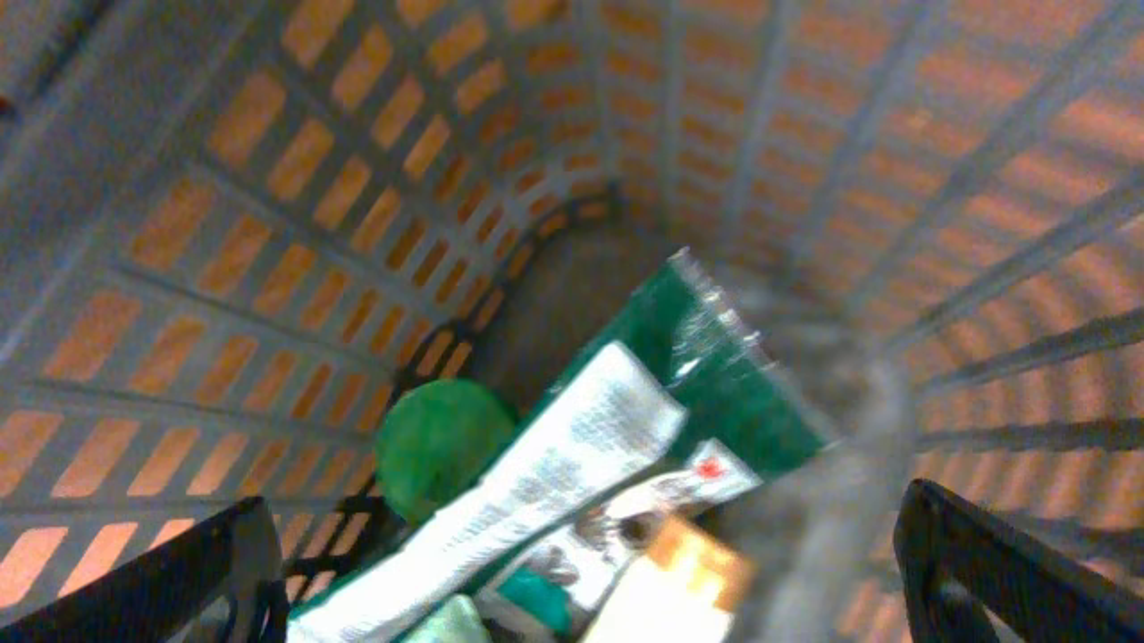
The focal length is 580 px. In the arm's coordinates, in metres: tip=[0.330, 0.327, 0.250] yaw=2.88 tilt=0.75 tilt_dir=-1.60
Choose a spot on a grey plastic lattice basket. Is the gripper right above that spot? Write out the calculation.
Grey plastic lattice basket: at (299, 170)
Going straight down, the gripper lands at: (654, 501)
Error right in the image: about -0.098 m
Error up in the image: about 0.102 m
Image right, in the arm's axes = (cos(yaw), sin(yaw)) = (cos(2.88), sin(2.88)) = (-0.966, 0.259)
Image up, in the arm's axes = (-sin(yaw), cos(yaw)) = (-0.259, -0.966)
Move = error right * image right + error up * image up = -0.098 * (-0.966, 0.259) + 0.102 * (-0.259, -0.966) = (0.068, -0.124) m
Goal = tip + move = (0.330, 0.327) + (0.068, -0.124) = (0.398, 0.203) m
Distance to move = sqrt(0.068^2 + (-0.124)^2) = 0.141 m
Lined up (within 0.02 m)? 0.141 >= 0.02, so no
